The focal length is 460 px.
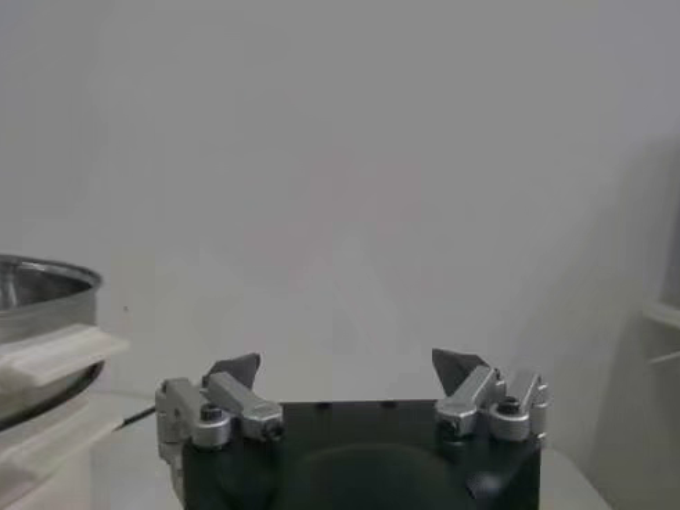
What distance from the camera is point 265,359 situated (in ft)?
2.110

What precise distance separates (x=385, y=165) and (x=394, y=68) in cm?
12.6

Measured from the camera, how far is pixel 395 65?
23.71 inches

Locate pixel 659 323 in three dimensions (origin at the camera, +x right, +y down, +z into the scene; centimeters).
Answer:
(41.2, 8.8, 58.5)

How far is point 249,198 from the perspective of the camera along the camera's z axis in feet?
2.067

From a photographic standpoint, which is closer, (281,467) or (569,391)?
(281,467)

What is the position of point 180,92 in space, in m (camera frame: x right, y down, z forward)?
(-0.218, -0.222, 0.624)

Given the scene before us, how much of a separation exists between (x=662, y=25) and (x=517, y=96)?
7.69 inches

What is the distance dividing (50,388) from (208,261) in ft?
1.144

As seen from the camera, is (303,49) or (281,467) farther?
(303,49)

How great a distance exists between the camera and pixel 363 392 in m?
0.638

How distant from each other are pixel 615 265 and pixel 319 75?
18.39 inches

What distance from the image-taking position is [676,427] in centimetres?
61.4

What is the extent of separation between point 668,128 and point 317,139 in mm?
453

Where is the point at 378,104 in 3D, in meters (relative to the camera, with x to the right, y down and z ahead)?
(0.051, -0.199, 0.608)

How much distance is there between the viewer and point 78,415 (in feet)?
1.053

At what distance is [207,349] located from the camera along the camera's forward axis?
0.650 meters

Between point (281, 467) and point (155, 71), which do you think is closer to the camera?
point (281, 467)

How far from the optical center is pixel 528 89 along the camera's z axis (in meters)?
0.594

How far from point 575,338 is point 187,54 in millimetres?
651

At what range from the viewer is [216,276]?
0.642 metres
